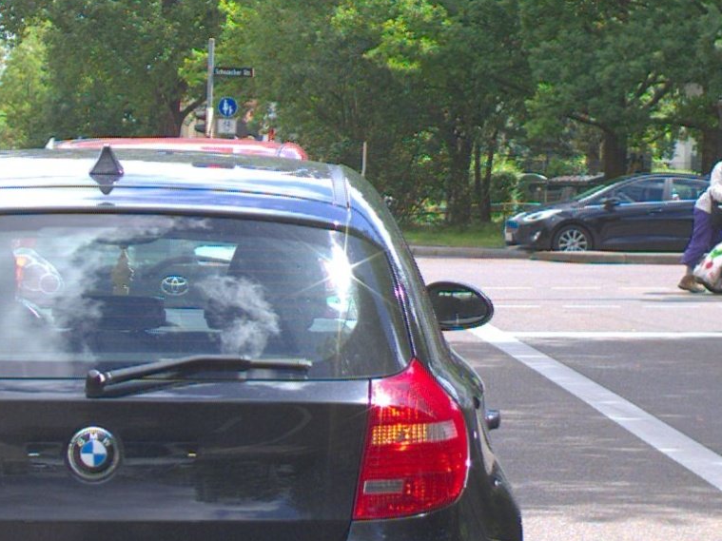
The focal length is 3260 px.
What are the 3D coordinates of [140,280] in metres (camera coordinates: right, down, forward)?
(-0.55, 0.03, 8.19)

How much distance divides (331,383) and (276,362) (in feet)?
1.23

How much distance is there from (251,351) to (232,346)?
56 millimetres

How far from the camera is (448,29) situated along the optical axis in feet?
214

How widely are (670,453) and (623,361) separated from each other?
622 cm

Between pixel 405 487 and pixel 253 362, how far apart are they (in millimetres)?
527

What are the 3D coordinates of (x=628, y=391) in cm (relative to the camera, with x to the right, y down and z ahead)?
(158, 71, 1934)

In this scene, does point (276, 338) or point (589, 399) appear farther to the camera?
point (589, 399)

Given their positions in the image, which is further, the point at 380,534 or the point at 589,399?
the point at 589,399

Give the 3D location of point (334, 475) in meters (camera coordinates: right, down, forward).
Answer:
(-0.05, 0.38, 6.02)

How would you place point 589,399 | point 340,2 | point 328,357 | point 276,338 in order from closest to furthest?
1. point 276,338
2. point 328,357
3. point 589,399
4. point 340,2

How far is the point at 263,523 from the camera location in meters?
6.08

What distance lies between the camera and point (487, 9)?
66319 millimetres

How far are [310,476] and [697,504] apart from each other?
751cm

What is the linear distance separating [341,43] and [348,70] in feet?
3.22

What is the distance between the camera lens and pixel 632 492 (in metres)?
13.8

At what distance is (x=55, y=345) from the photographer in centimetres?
757

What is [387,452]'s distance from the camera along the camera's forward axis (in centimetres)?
629

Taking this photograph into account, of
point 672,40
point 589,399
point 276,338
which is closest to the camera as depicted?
point 276,338

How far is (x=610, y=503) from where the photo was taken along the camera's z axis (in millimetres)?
13392

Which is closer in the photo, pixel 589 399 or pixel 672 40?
pixel 589 399

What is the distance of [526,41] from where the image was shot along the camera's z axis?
216 feet

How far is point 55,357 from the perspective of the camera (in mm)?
7427
